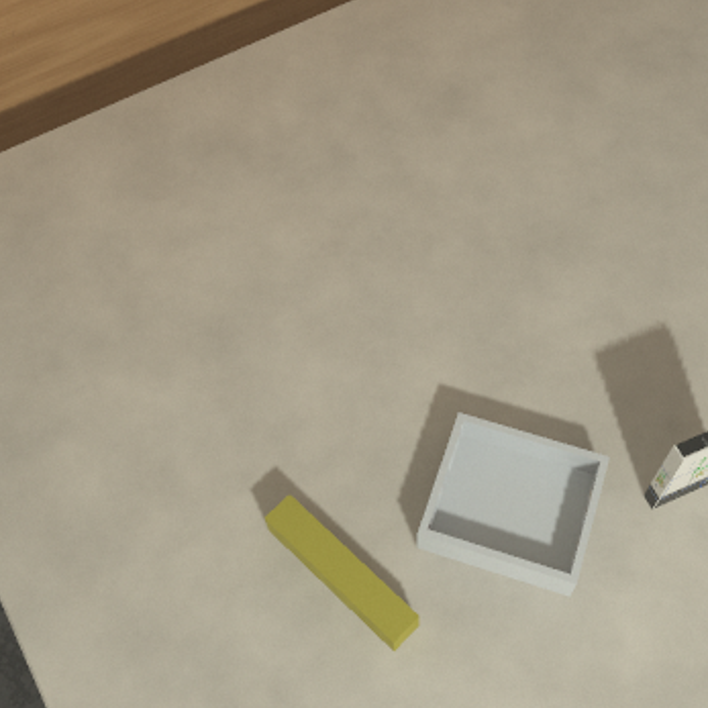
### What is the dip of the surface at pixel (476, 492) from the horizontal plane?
0°

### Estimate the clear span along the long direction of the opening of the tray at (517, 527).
0.086 metres

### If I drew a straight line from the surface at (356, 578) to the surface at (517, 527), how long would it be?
0.105 metres

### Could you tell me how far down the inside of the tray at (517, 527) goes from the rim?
0.021 metres

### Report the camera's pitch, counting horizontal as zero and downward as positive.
61°

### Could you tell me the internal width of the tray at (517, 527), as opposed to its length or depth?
0.074 metres

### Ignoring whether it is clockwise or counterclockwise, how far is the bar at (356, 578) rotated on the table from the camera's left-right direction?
45°

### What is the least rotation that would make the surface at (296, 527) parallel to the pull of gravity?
89°

